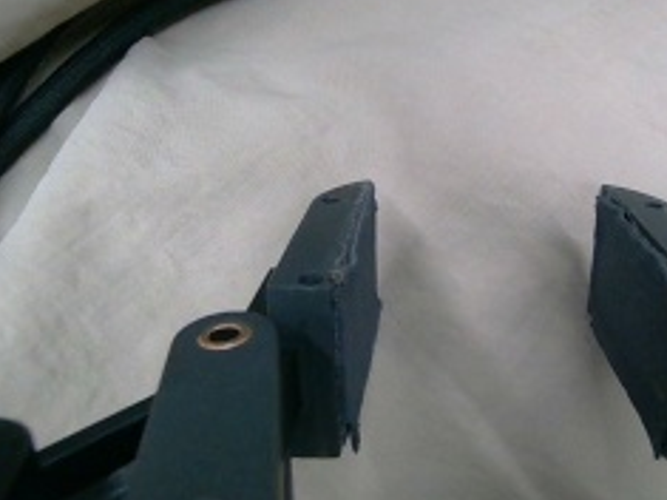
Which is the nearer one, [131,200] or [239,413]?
[239,413]

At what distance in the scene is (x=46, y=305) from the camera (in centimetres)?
15.9

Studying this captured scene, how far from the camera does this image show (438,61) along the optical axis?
165 millimetres

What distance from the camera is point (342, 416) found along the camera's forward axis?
0.08 m

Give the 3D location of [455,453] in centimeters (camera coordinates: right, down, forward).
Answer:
(2.7, 4.4, 13.3)

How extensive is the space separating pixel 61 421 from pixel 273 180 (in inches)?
2.88

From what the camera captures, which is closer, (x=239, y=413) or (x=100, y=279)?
(x=239, y=413)

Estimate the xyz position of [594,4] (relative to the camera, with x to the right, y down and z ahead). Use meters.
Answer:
(0.073, -0.069, 0.160)

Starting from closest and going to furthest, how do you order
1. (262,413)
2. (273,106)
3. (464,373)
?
(262,413) < (464,373) < (273,106)

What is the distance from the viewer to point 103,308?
16.0 cm

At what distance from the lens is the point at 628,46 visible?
0.507 ft

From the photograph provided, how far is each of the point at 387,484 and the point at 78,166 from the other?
11.1 centimetres

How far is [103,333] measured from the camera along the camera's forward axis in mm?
158

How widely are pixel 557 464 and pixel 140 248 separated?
0.11 meters

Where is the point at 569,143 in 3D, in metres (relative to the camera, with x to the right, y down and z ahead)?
(0.060, -0.027, 0.148)

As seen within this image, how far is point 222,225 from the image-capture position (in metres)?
0.17

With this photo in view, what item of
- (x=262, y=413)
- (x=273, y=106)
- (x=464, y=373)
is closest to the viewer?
(x=262, y=413)

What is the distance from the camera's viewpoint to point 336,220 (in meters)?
0.09

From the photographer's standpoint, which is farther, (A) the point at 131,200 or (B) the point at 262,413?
(A) the point at 131,200

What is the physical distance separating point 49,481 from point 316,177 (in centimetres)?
10.8

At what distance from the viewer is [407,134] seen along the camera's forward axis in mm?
160

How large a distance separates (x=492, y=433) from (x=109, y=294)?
0.10 metres

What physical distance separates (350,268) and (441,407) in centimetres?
6.5
